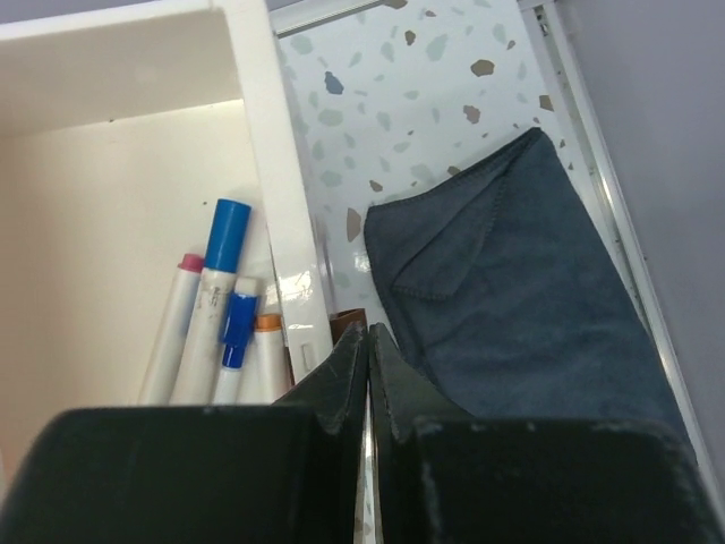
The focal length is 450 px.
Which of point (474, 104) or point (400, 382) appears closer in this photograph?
point (400, 382)

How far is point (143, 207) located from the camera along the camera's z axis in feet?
0.663

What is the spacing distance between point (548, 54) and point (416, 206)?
0.616ft

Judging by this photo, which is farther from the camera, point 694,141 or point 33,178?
point 694,141

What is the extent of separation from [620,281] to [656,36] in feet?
0.588

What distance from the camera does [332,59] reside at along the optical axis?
1.202 feet

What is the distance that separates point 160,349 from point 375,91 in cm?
27.3

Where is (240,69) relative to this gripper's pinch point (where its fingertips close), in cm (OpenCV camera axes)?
(-4.0, -8.4, -0.9)

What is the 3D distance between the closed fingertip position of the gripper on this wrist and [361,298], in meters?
0.216

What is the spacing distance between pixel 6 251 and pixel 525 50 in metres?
0.381

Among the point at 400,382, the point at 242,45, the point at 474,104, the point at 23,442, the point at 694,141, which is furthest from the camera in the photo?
the point at 474,104

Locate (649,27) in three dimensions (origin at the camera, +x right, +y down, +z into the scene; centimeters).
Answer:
(20.0, -18.1, 31.7)

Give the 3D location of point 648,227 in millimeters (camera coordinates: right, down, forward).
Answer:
(238, -45, 380)

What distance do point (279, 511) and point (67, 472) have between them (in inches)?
0.60

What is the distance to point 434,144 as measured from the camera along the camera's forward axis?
36.6 cm

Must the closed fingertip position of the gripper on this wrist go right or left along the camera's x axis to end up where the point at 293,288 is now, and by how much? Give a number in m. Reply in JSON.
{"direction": "left", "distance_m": 0.023}

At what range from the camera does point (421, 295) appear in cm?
34.5

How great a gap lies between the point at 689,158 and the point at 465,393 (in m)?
0.239

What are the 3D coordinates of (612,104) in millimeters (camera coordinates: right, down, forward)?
(205, -149, 376)

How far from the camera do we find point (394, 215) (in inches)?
13.71

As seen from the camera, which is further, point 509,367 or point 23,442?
point 509,367

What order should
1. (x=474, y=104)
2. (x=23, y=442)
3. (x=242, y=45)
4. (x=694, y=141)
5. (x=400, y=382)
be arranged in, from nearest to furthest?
(x=400, y=382)
(x=242, y=45)
(x=23, y=442)
(x=694, y=141)
(x=474, y=104)

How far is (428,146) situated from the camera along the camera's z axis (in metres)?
0.366

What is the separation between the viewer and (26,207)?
197mm

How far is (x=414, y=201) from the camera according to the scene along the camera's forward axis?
34.4 cm

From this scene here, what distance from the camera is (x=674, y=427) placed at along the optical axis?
0.353 metres

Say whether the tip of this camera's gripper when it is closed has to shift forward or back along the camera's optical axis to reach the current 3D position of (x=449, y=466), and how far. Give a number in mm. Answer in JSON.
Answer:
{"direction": "back", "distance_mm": 117}
